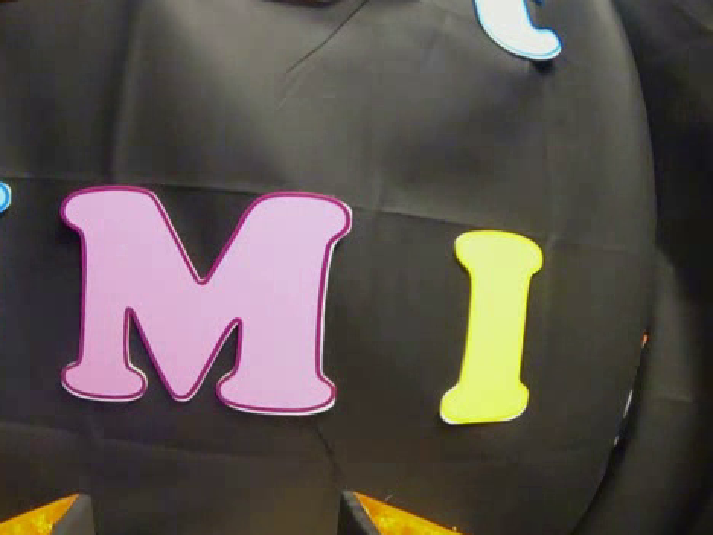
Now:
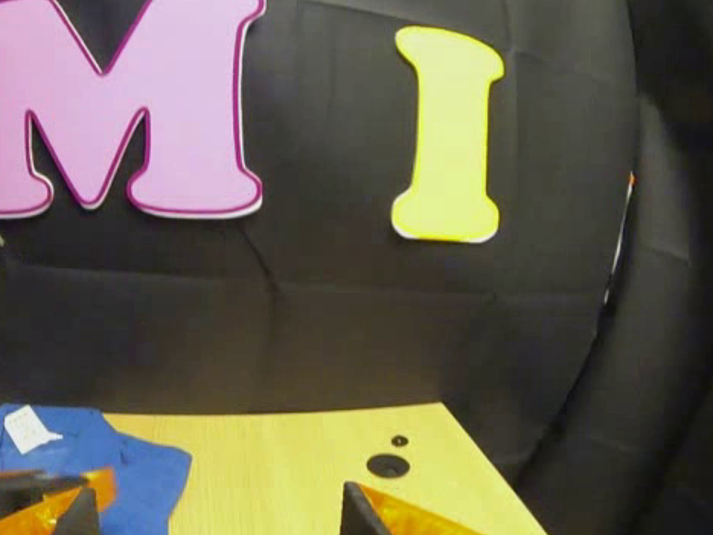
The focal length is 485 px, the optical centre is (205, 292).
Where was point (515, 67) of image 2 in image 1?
[552, 256]
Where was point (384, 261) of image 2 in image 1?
[430, 442]
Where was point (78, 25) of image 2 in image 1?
[178, 227]
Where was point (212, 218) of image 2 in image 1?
[289, 415]
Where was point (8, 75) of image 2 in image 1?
[108, 268]
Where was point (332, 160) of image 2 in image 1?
[394, 362]
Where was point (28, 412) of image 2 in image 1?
out of view
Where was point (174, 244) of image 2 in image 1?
[252, 431]
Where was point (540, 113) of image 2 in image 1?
[569, 294]
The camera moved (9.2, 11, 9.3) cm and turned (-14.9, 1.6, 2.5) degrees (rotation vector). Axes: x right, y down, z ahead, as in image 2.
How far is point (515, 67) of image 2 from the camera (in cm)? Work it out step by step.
Match in image 1: (552, 256)
Lens distortion: too large to triangulate
Depth by eye ≈ 50.1 cm
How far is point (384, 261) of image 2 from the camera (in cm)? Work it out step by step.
Match in image 1: (430, 442)
Lens distortion: too large to triangulate
Depth by eye ≈ 60.3 cm
